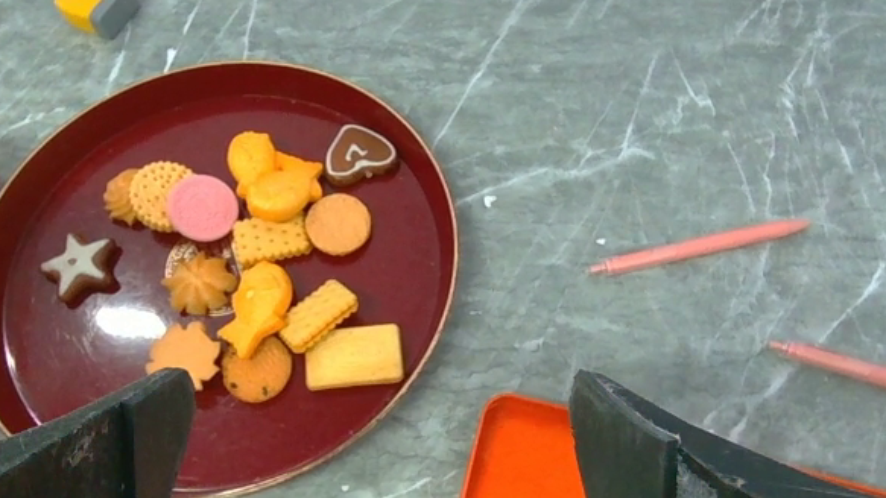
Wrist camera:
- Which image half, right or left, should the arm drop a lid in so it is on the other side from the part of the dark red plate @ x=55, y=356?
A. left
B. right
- B. right
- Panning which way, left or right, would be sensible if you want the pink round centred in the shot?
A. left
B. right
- A. left
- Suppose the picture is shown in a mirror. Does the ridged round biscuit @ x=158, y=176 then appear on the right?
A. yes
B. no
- A. yes
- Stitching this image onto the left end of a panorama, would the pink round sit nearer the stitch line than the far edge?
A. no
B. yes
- A. no
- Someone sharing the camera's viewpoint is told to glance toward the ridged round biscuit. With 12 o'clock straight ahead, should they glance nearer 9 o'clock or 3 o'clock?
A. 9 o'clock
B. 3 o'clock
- A. 9 o'clock
